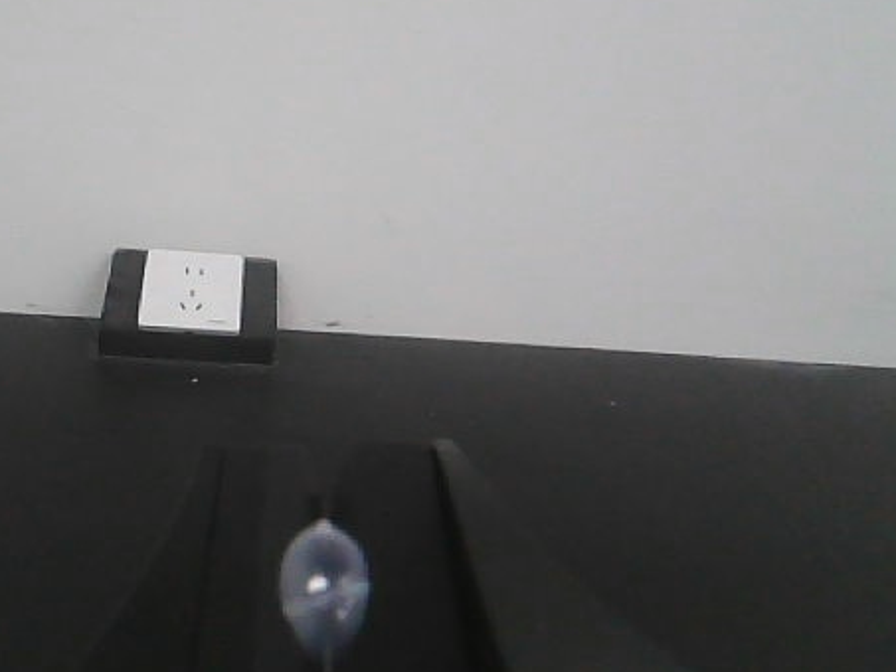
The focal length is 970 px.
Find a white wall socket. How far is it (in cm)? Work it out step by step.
Position in the image: (192, 291)
Endpoints: (144, 289), (243, 295)
Apparent span = √((243 − 144)² + (295 − 289)²) = 99 px
Real span ≈ 8.4 cm
Depth = focal length × real span ÷ apparent span = 970 × 8.4 ÷ 99 = 82.3 cm
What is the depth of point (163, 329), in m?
0.802
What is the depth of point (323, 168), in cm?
86.2
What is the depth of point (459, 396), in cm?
78.6
